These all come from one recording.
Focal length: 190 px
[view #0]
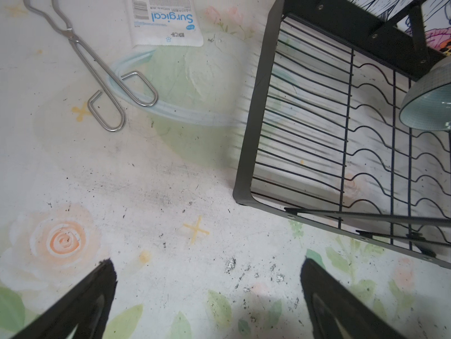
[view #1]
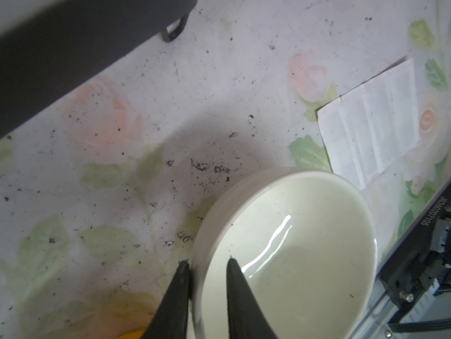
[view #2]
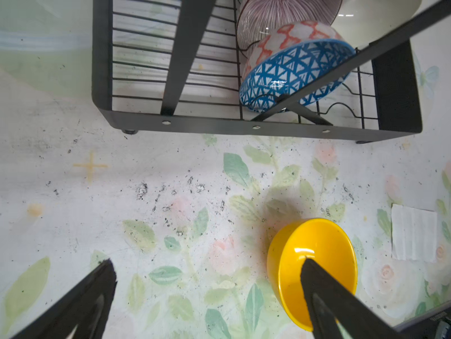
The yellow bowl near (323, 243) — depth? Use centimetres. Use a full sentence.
By my estimate, the yellow bowl near (323, 243) is 26.1 cm from the camera.

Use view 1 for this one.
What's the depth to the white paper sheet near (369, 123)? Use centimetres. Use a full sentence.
Looking through the camera, the white paper sheet near (369, 123) is about 19.5 cm away.

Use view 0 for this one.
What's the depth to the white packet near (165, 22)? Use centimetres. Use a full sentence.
Measured from the camera, the white packet near (165, 22) is 24.6 cm away.

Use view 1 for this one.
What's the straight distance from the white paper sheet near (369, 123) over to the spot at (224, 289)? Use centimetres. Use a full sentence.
The estimated distance from the spot at (224, 289) to the white paper sheet near (369, 123) is 19.3 cm.

